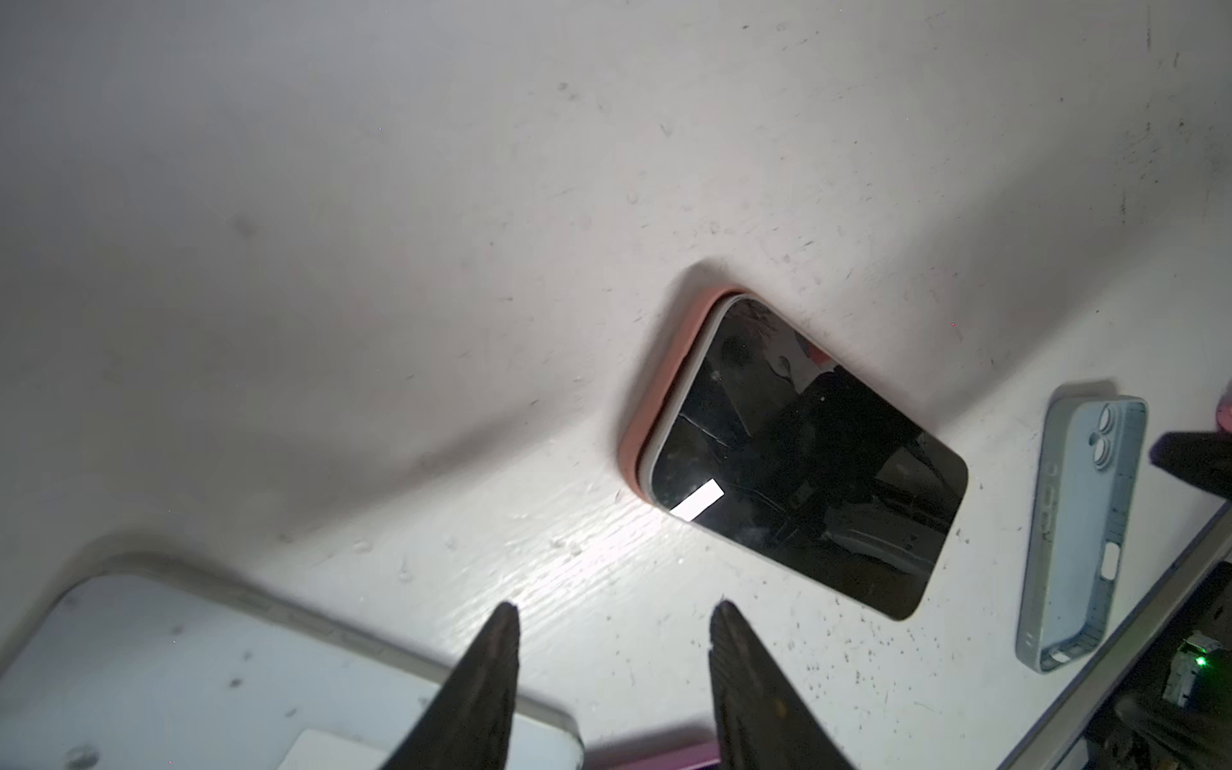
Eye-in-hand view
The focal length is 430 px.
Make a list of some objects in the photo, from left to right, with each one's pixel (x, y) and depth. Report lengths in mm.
- pink phone case: [630, 449], 144 mm
- black smartphone: [760, 439], 149 mm
- light blue phone case: [1091, 451], 245 mm

